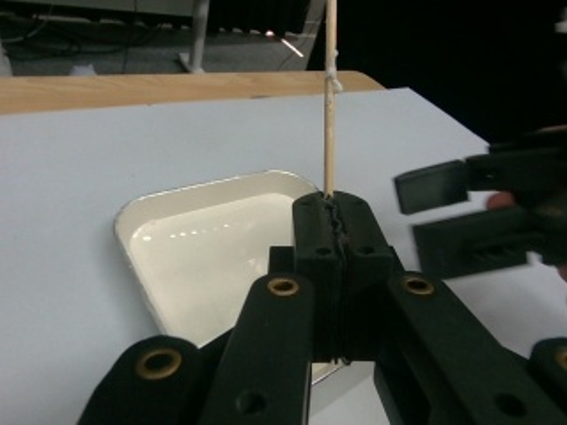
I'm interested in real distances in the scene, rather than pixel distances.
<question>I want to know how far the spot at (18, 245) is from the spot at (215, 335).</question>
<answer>roughly 12.3 cm</answer>
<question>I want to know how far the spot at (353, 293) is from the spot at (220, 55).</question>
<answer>roughly 212.9 cm</answer>
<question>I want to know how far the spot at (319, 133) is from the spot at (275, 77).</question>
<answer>roughly 16.5 cm</answer>
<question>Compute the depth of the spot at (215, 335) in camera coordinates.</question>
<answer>roughly 20.8 cm</answer>
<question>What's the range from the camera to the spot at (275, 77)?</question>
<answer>roughly 52.5 cm</answer>
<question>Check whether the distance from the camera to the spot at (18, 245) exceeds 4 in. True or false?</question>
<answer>true</answer>
